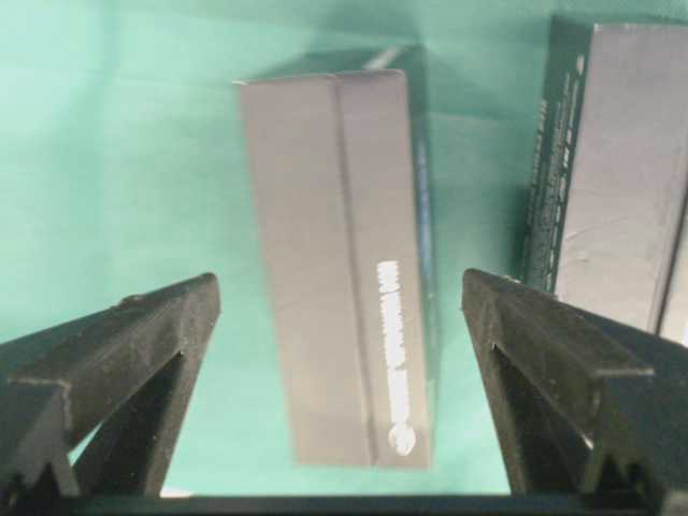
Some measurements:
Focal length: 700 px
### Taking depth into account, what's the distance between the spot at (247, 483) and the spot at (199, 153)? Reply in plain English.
Going straight from the spot at (247, 483) to the spot at (199, 153) covers 18.4 cm.

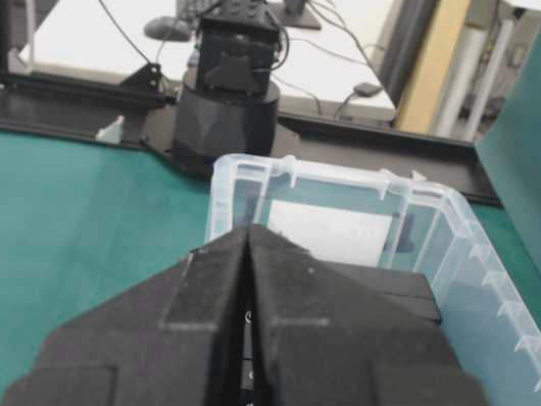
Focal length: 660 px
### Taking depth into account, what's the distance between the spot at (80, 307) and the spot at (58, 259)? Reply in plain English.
Going straight from the spot at (80, 307) to the spot at (58, 259) covers 6.8 cm.

